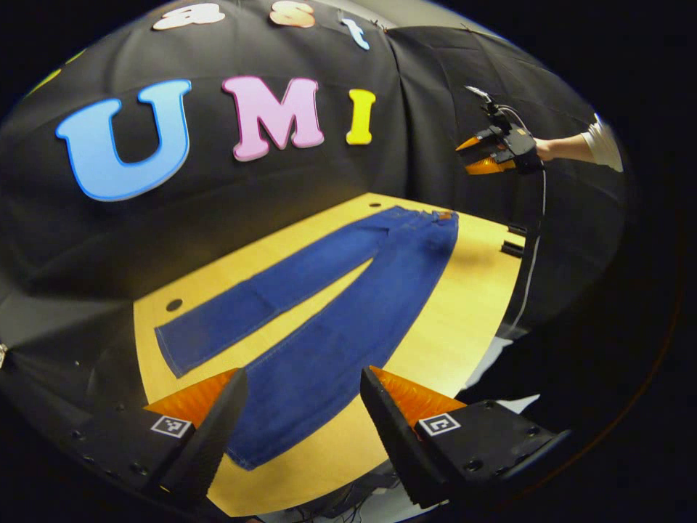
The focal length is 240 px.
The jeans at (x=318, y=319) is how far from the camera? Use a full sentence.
The jeans at (x=318, y=319) lies at roughly 0.427 m from the camera.
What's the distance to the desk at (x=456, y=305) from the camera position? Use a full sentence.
Measured from the camera, the desk at (x=456, y=305) is 0.432 m away.
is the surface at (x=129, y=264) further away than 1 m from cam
no
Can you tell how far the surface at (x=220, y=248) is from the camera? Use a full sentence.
The surface at (x=220, y=248) sits 0.629 m from the camera.
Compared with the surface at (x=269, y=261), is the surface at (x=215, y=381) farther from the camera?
no
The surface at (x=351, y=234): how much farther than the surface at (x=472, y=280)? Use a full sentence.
Compared with the surface at (x=472, y=280), the surface at (x=351, y=234) is farther from the lens by 0.240 m.
